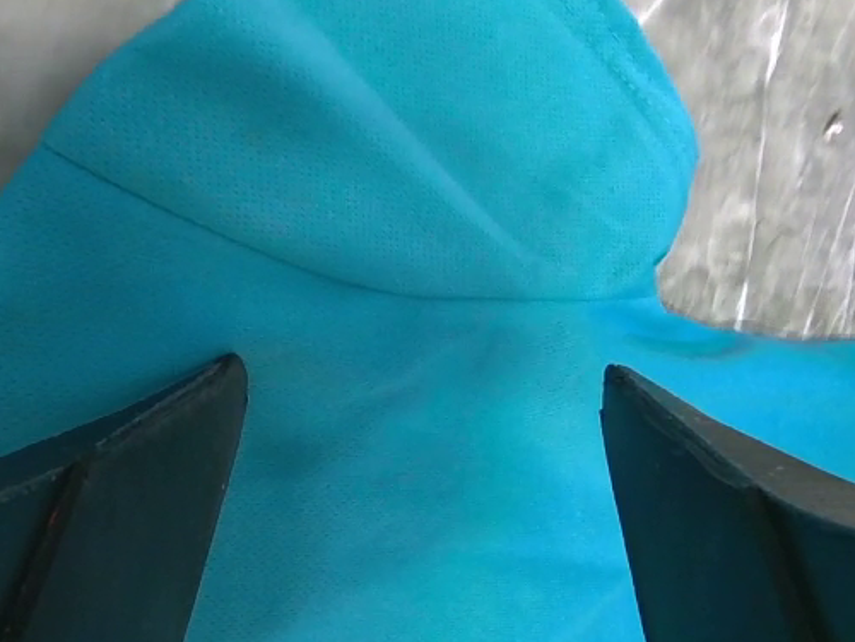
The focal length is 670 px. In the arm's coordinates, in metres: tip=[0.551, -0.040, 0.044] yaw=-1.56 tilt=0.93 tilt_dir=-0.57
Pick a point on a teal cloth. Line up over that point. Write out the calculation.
Teal cloth: at (389, 168)
Going straight down, the gripper lands at: (364, 355)
Gap right in the picture ~ 0.004 m
Gap up in the picture ~ 0.046 m
Picture right, in the arm's axes = (cos(yaw), sin(yaw)) = (cos(-1.56), sin(-1.56)) = (0.011, -1.000)
Picture up, in the arm's axes = (-sin(yaw), cos(yaw)) = (1.000, 0.011)
Move = gap right * picture right + gap up * picture up = 0.004 * (0.011, -1.000) + 0.046 * (1.000, 0.011) = (0.046, -0.003) m
New position = tip + move = (0.551, -0.040) + (0.046, -0.003) = (0.597, -0.043) m
Length of the move = sqrt(0.046**2 + (-0.003)**2) = 0.046 m
Lined up before the move (within 0.02 m)? 0.046 >= 0.02, so no
